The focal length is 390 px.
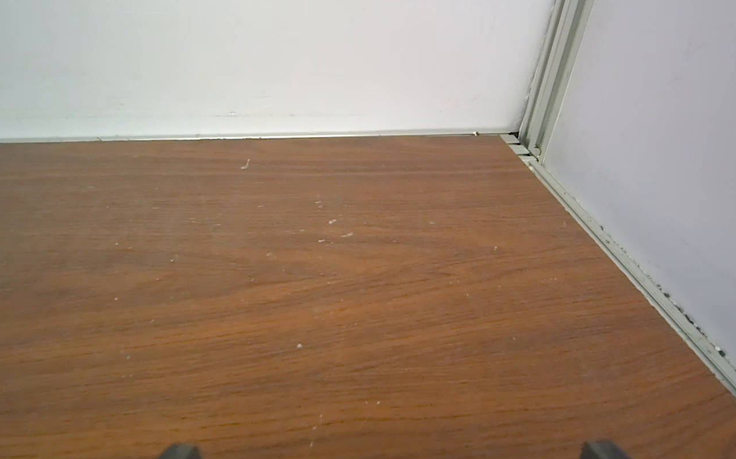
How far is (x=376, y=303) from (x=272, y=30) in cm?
30.6

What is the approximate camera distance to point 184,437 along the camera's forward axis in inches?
7.57

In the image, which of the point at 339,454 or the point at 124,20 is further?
the point at 124,20

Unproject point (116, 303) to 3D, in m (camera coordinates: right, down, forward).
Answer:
(-0.170, 0.047, 0.265)

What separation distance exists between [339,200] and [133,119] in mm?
258

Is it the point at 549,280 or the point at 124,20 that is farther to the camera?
the point at 124,20

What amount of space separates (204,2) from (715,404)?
0.508 metres

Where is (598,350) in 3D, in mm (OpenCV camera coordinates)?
(146, 72, 238)

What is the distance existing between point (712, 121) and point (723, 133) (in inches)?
0.53

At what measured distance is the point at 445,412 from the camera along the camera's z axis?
0.203 m

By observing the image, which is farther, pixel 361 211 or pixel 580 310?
pixel 361 211

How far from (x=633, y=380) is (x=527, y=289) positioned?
0.271 feet

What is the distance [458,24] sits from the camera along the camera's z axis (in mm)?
444

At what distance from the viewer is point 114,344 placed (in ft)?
0.780

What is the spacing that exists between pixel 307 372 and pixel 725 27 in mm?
386

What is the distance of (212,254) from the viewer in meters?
0.306

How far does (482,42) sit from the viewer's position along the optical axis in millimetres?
458

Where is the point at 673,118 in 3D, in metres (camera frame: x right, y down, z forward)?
(0.270, -0.091, 0.331)

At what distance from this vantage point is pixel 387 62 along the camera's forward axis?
0.452m

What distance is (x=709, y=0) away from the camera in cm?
29.9

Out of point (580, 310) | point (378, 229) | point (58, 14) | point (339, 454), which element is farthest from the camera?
point (58, 14)

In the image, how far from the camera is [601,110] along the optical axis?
40.5 cm

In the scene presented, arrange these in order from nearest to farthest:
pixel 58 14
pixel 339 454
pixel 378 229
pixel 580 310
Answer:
pixel 339 454, pixel 580 310, pixel 378 229, pixel 58 14
